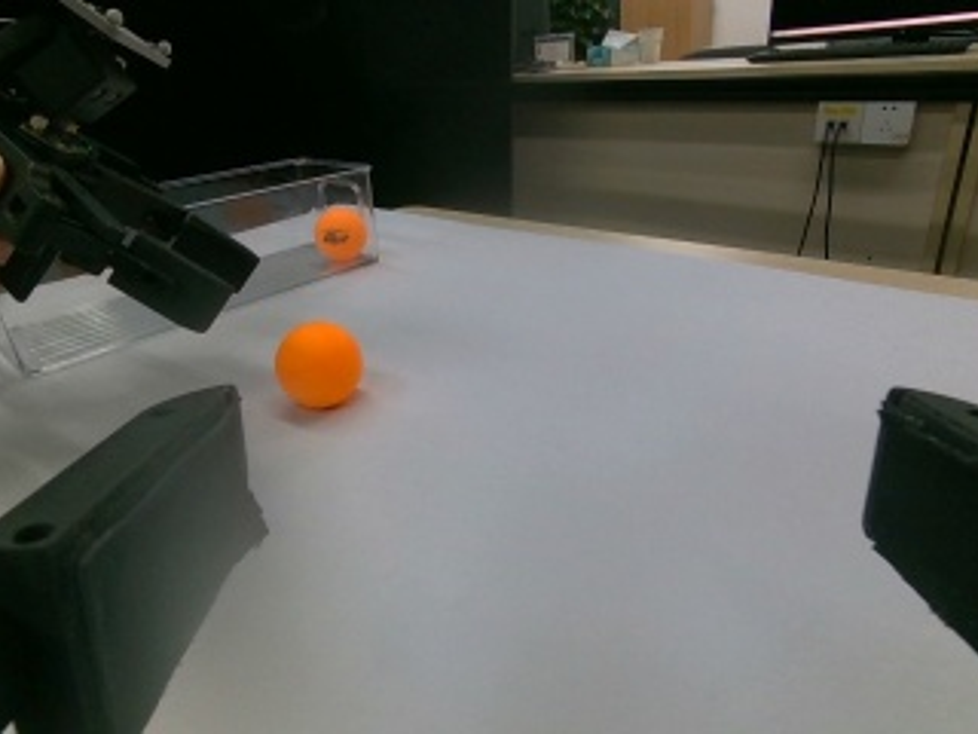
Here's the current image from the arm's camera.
the small orange ball at (340, 224) depth: 477 mm
the small orange ball at (340, 224) breadth: 39 mm
